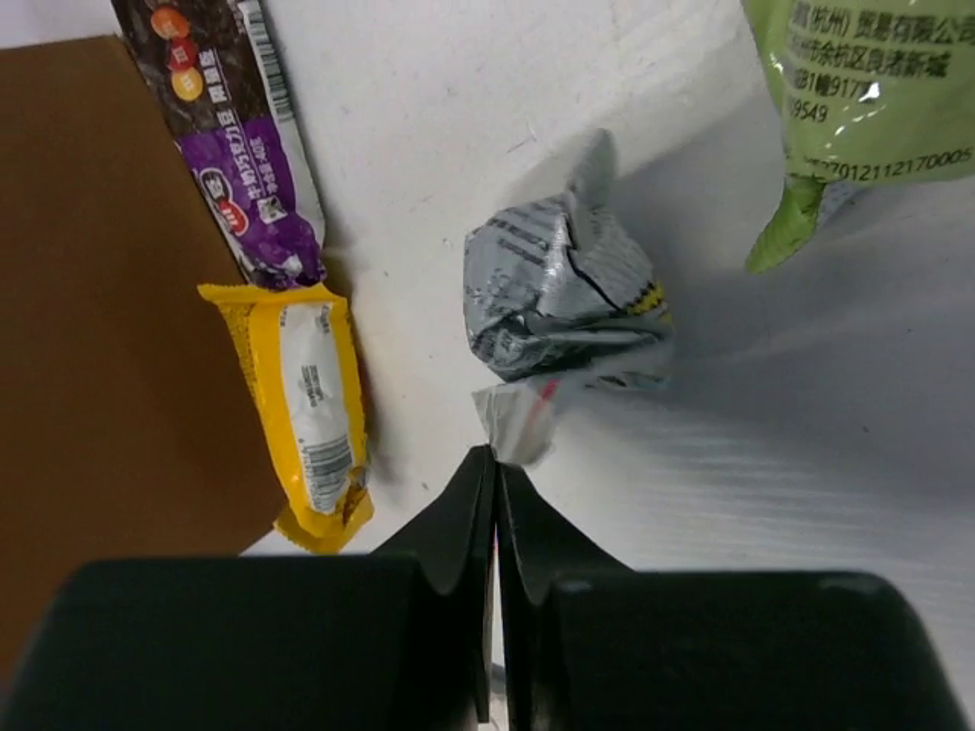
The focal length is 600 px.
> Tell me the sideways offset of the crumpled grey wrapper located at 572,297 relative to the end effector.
Right 1.4 cm
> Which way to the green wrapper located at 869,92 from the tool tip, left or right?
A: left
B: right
B: right
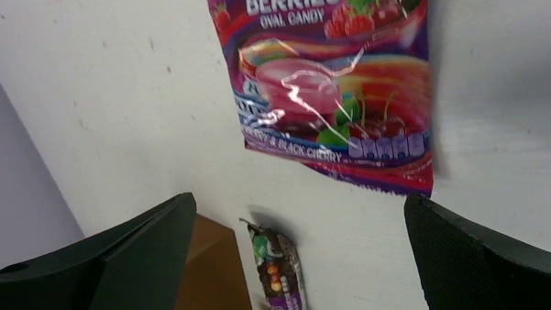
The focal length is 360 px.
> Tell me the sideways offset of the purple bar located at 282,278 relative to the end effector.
Left 1.4 cm
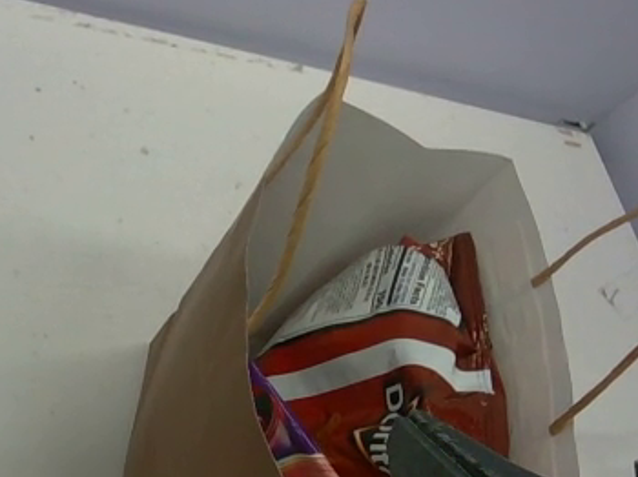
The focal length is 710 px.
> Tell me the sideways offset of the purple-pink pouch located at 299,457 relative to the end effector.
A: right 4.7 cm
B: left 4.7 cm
A: right 4.7 cm
